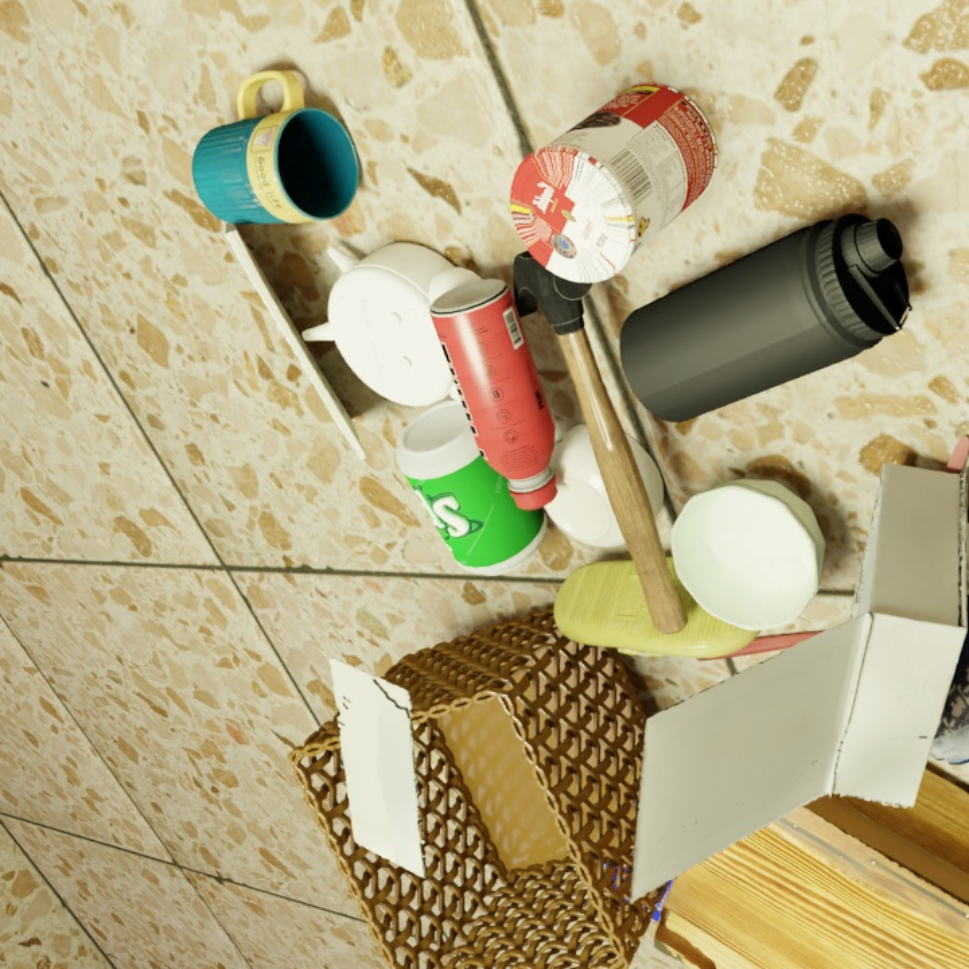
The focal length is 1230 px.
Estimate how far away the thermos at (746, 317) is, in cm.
79.3
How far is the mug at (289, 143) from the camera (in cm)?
95.8
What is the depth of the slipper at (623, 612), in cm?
101.9
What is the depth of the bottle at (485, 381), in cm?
93.4
